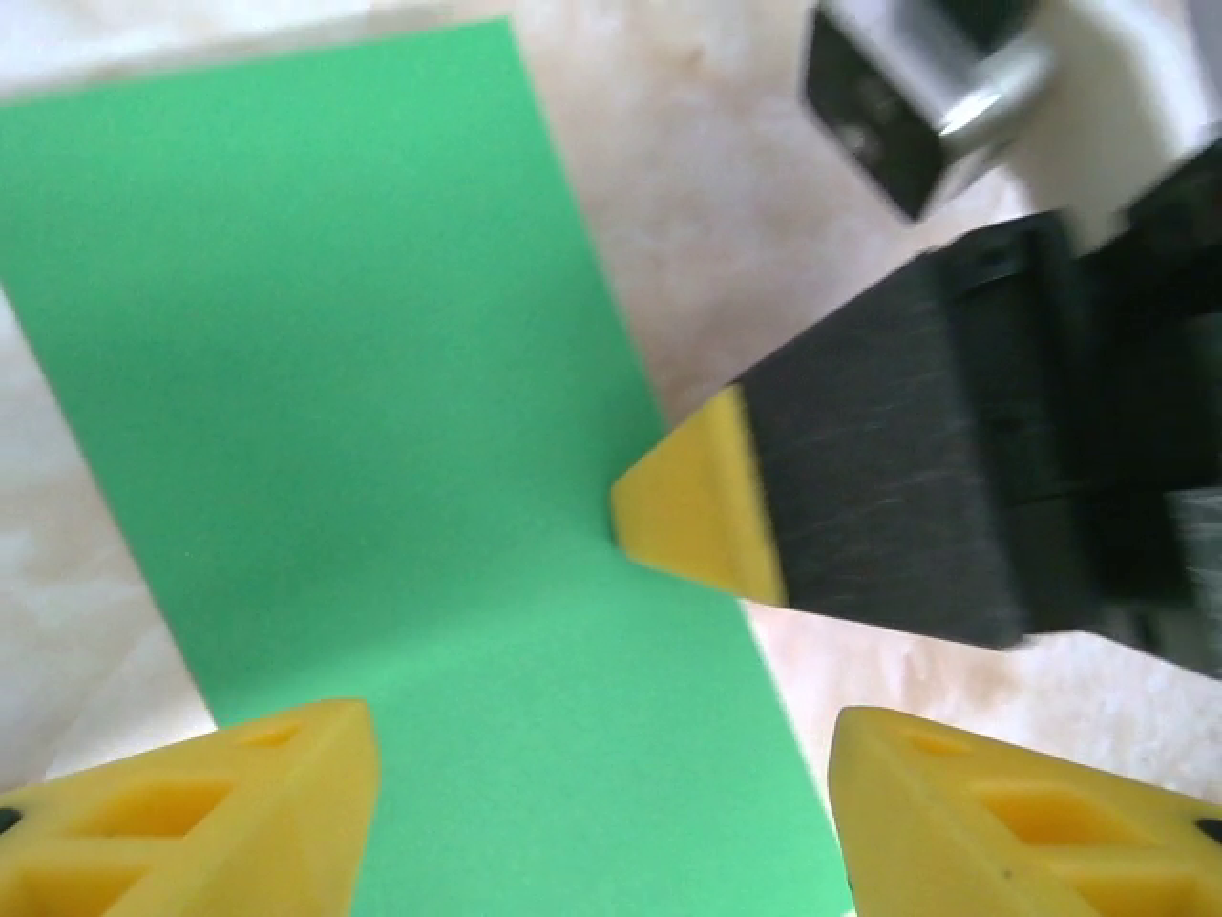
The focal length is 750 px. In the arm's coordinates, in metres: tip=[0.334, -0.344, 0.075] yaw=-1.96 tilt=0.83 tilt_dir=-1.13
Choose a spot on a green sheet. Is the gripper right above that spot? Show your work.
Green sheet: at (302, 281)
Going straight down, the gripper lands at: (418, 675)
Offset right in the picture ≈ -0.024 m
Offset up in the picture ≈ 0.072 m
Picture right, in the arm's axes = (cos(yaw), sin(yaw)) = (cos(-1.96), sin(-1.96)) = (-0.379, -0.925)
Picture up, in the arm's axes = (-sin(yaw), cos(yaw)) = (0.925, -0.379)
Move = offset right · picture right + offset up · picture up = -0.024 · (-0.379, -0.925) + 0.072 · (0.925, -0.379) = (0.076, -0.005) m
Target = tip + move = (0.334, -0.344) + (0.076, -0.005) = (0.410, -0.349) m
Distance to move = √(0.076² + (-0.005)²) = 0.076 m
Lined up (within 0.02 m)? 0.076 ≥ 0.02, so no
